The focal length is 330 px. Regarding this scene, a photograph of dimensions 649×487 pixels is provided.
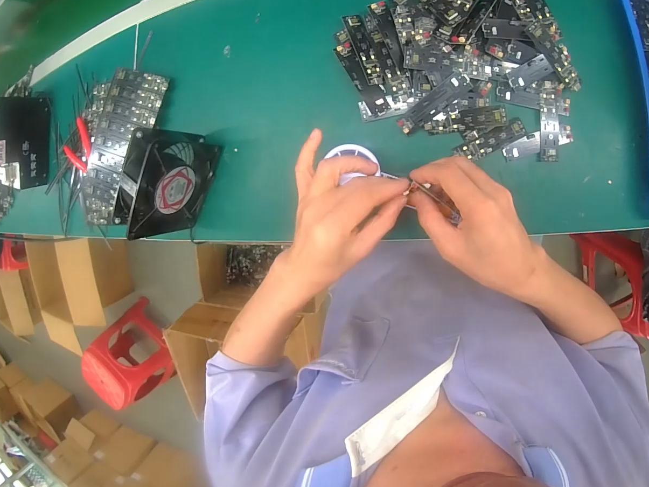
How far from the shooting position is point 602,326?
10.57 inches

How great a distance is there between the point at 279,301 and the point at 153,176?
0.197 m

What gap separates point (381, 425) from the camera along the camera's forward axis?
0.220m

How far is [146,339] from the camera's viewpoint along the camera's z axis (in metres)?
1.860

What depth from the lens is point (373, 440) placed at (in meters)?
0.212

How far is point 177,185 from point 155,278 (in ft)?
4.301

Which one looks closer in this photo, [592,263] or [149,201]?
[149,201]

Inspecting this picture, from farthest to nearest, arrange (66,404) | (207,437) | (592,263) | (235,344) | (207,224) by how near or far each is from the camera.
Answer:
(66,404) → (592,263) → (207,224) → (235,344) → (207,437)

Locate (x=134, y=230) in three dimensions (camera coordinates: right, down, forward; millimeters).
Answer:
(-207, -10, 319)

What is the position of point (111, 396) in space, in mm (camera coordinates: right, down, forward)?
(-944, 708, 1146)

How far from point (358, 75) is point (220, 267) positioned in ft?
3.147

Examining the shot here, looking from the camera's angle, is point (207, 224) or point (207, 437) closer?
point (207, 437)

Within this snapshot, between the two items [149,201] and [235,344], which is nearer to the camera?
[149,201]

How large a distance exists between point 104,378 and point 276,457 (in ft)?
4.467

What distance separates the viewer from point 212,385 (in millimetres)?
367

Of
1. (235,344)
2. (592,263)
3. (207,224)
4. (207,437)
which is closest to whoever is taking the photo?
(207,437)

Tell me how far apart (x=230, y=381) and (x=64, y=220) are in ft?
1.552

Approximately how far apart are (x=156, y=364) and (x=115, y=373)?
291mm

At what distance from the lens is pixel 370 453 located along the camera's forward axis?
8.07 inches

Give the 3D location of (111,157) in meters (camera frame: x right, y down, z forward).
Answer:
(-0.309, -0.116, 0.396)

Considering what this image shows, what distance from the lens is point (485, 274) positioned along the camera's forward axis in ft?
0.849

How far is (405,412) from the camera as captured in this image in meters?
0.230

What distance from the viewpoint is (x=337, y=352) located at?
343 mm
